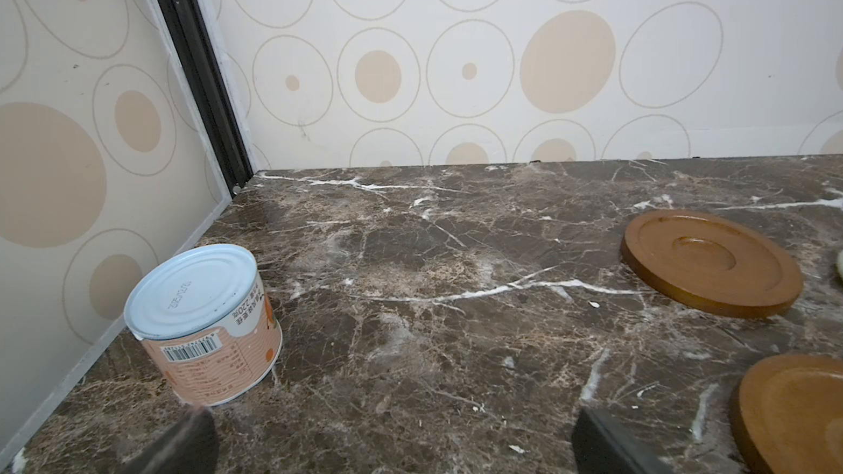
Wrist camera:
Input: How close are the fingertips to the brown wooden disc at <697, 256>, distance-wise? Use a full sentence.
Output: The brown wooden disc at <697, 256> sits 306mm from the gripper's fingertips.
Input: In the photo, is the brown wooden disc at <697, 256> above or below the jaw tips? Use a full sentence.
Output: In the photo, the brown wooden disc at <697, 256> is above the jaw tips.
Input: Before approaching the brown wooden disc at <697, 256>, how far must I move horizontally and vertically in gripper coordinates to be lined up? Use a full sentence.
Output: Aligning the claw with the brown wooden disc at <697, 256> in the gripper frame takes 240mm right and 61mm down.
